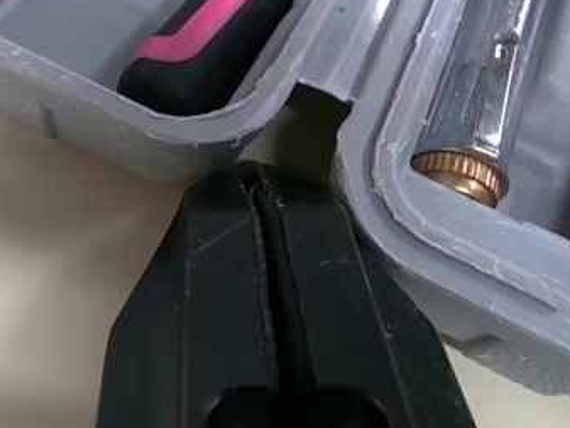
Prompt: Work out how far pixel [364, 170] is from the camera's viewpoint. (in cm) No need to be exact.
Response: 8

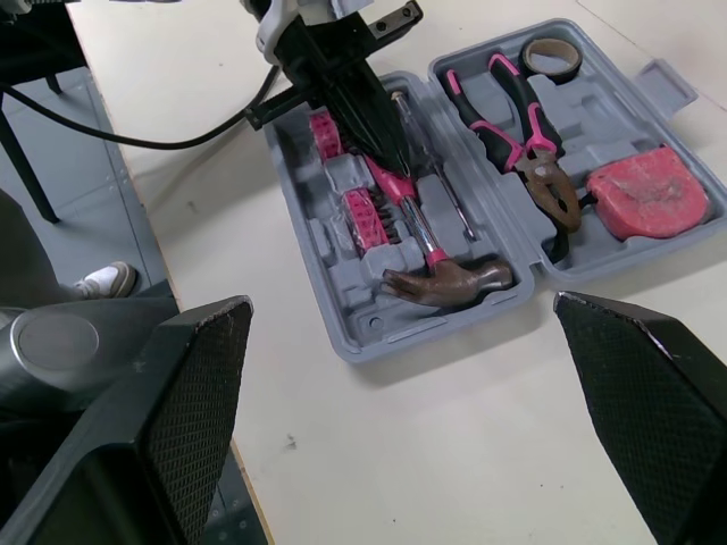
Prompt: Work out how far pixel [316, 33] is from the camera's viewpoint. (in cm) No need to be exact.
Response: 25

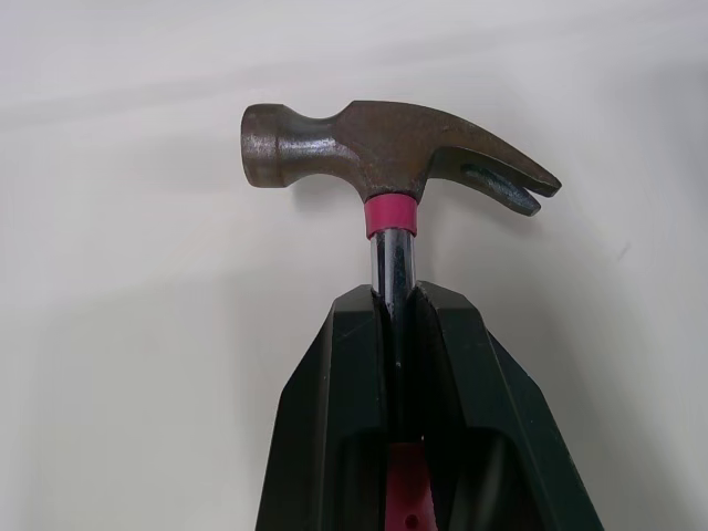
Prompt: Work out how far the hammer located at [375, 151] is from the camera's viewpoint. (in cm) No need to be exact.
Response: 10

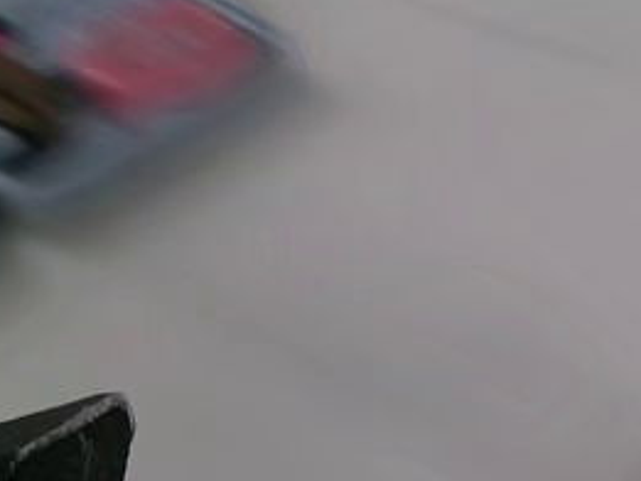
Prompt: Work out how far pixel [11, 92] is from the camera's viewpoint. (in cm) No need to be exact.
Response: 34

